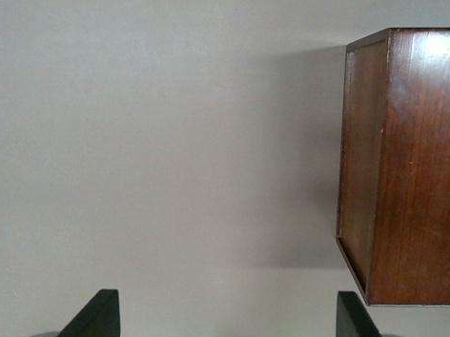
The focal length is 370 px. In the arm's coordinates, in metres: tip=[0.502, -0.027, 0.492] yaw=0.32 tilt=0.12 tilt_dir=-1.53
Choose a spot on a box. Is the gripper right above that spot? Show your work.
Box: at (447, 168)
Going straight down, the gripper lands at: (254, 150)
Error right in the picture ≈ 0.235 m
Error up in the picture ≈ 0.006 m (measured parallel to the ground, though from here the point appears below the landing spot)
Picture right, in the arm's axes = (cos(yaw), sin(yaw)) = (cos(0.32), sin(0.32)) = (0.949, 0.315)
Picture up, in the arm's axes = (-sin(yaw), cos(yaw)) = (-0.315, 0.949)
Move = error right · picture right + error up · picture up = 0.235 · (0.949, 0.315) + 0.006 · (-0.315, 0.949) = (0.221, 0.080) m
Goal = tip + move = (0.502, -0.027) + (0.221, 0.080) = (0.723, 0.053) m
Distance to move = √(0.221² + 0.080²) = 0.235 m
Lined up (within 0.02 m)? 0.235 ≥ 0.02, so no
